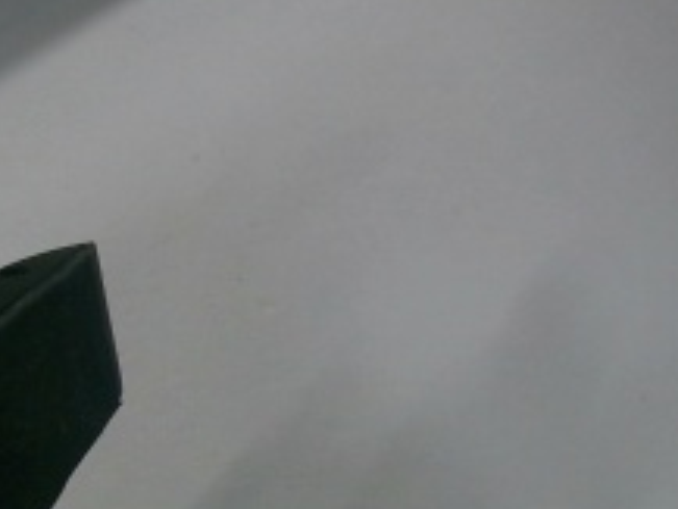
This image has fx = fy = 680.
[request] How far does the point at x=654, y=466 lie from the point of view of this shot?
A: 130 mm B: 23 mm C: 41 mm D: 73 mm
[reply] A
[request] I need to know: is the point at x=135, y=1 over 120 mm from the camera?
A: No B: Yes
[reply] B
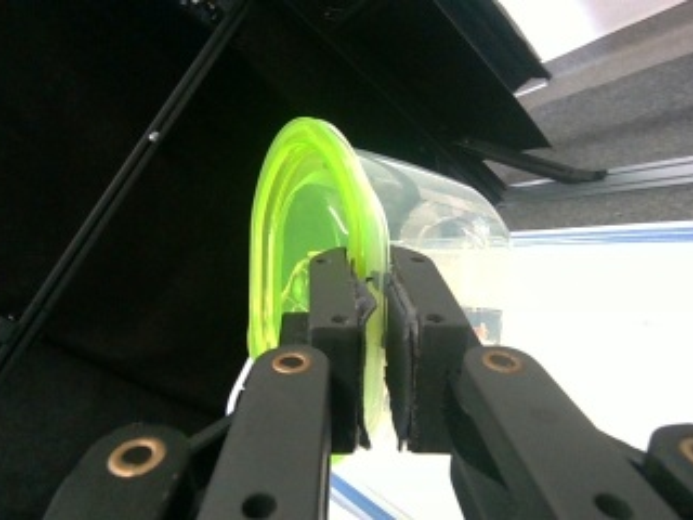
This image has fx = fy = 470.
[request] How far does the point at x=213, y=360 lie from the point of view of this shot?
A: 1250 mm B: 782 mm C: 490 mm D: 1996 mm
[reply] A
[request] I need to know: is the point at x=211, y=326 over 2800 mm from the camera?
A: Yes B: No
[reply] B
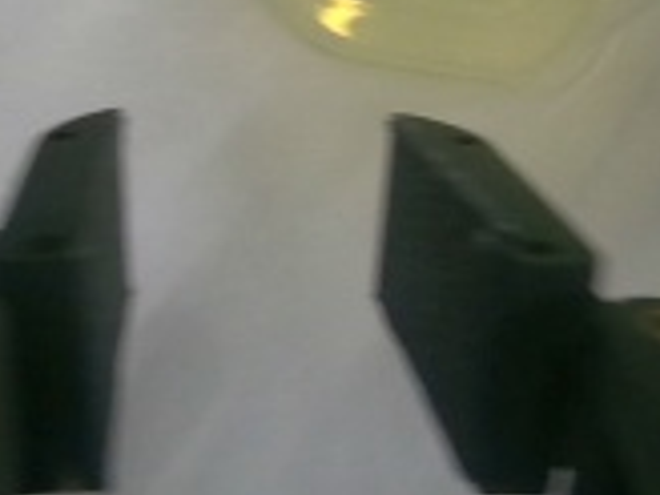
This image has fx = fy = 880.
[request] How far does the point at x=505, y=440 lie from the point of view of this shot?
A: 87 mm B: 367 mm C: 178 mm
[reply] A
[request] I need to know: is the point at x=307, y=424 over 200 mm from the camera?
A: No B: Yes
[reply] A
